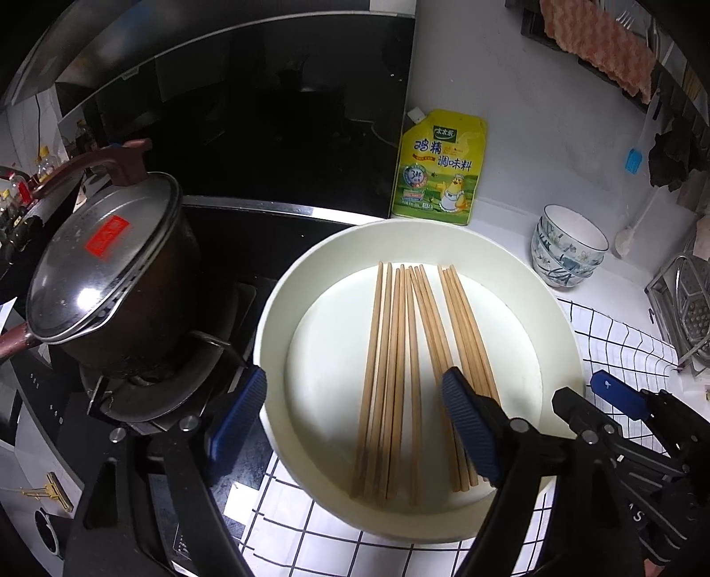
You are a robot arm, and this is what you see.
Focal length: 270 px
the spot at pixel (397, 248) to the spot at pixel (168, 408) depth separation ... 12 cm
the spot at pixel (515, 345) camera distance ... 26 cm
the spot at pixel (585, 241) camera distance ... 31 cm
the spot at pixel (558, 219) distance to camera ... 32 cm
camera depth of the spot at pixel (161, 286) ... 16 cm
